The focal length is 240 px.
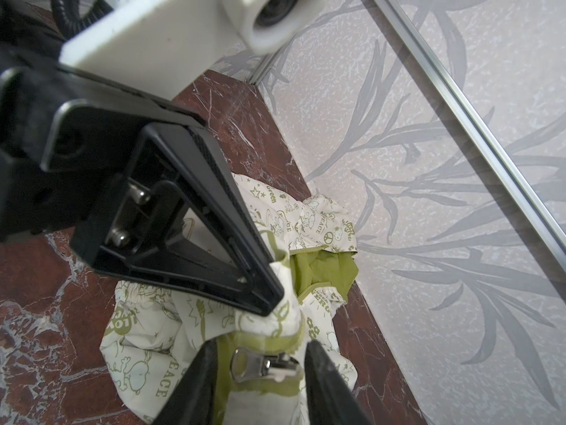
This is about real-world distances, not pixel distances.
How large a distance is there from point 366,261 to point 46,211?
0.736 m

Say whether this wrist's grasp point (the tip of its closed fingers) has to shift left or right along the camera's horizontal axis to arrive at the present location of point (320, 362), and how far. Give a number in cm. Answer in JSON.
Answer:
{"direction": "right", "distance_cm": 2.3}

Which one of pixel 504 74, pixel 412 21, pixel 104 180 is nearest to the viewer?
pixel 104 180

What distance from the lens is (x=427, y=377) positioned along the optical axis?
66.2cm

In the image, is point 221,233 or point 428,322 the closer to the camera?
point 221,233

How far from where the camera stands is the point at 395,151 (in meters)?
0.646

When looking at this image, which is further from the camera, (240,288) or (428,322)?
(428,322)

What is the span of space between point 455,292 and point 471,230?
0.145 metres

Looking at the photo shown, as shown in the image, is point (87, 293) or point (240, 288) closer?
point (240, 288)

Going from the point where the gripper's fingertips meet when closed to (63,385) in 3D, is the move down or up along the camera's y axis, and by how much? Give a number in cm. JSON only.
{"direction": "down", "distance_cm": 11.2}

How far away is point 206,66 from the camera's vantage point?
0.353 ft

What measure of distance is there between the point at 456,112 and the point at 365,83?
228mm

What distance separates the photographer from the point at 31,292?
0.749 ft

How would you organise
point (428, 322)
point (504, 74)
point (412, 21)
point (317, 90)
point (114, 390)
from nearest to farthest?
point (114, 390) < point (504, 74) < point (412, 21) < point (428, 322) < point (317, 90)

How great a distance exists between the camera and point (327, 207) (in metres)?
0.674

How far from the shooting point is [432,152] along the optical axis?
1.976 feet

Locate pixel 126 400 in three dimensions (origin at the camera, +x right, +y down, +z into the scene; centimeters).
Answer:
(-16.5, 18.5, 23.3)

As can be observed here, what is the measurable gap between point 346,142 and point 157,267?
691mm

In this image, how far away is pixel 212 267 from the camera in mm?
111

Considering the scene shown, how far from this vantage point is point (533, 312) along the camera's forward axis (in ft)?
1.766

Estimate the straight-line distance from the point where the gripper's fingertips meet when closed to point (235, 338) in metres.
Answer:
0.016

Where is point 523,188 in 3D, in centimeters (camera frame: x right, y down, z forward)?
(44.6, -4.1, 49.9)

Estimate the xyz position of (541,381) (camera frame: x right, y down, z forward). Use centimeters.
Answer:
(52.1, 32.2, 54.1)

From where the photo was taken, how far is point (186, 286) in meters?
0.101

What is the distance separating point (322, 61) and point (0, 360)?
33.39 inches

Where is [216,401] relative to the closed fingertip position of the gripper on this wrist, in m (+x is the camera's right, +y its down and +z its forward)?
(-0.016, 0.020, 0.000)

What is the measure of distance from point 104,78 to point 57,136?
0.039 metres
